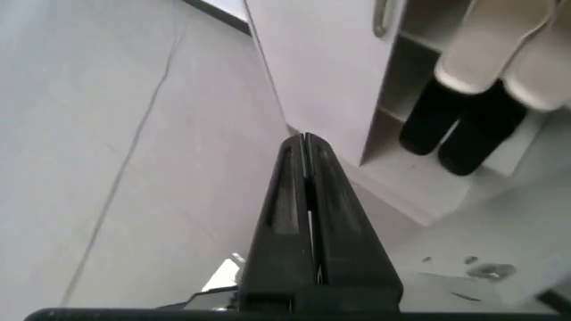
Q: The surface at <21, 117> or the surface at <369, 25>: which one is farther away from the camera?
(a) the surface at <369, 25>
(b) the surface at <21, 117>
A: (b) the surface at <21, 117>
Q: I'm trying to figure out if the surface at <51, 133> or the surface at <95, 254> is closer to the camera. Which?
(a) the surface at <51, 133>
(b) the surface at <95, 254>
A: (b) the surface at <95, 254>
Q: I need the actual distance from the surface at <95, 254> to the surface at <369, 25>, not the on-screen one.
(a) 0.8 metres
(b) 1.3 metres
A: (b) 1.3 metres
Q: Order the surface at <73, 60> and the surface at <401, 241> by distance to the camera: which is closest?
(a) the surface at <401, 241>
(b) the surface at <73, 60>
A: (a) the surface at <401, 241>
Q: I'm checking: the surface at <52, 144> further than 2.4 metres from the camera?
(a) Yes
(b) No
A: (b) No
Q: Work out how far the surface at <401, 241> is from the surface at <52, 144>.
(a) 1.6 metres
(b) 1.1 metres
A: (a) 1.6 metres
